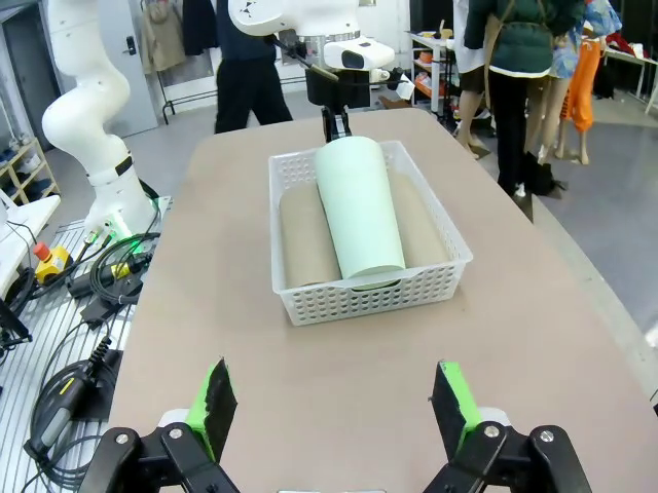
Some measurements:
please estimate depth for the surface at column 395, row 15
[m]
3.23 meters.
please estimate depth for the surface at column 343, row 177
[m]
0.39 meters.
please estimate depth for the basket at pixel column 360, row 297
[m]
0.39 meters.
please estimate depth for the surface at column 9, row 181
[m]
2.19 meters.
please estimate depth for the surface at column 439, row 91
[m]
2.64 meters.
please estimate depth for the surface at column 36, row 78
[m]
3.41 meters.
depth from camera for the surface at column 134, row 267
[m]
0.73 meters.
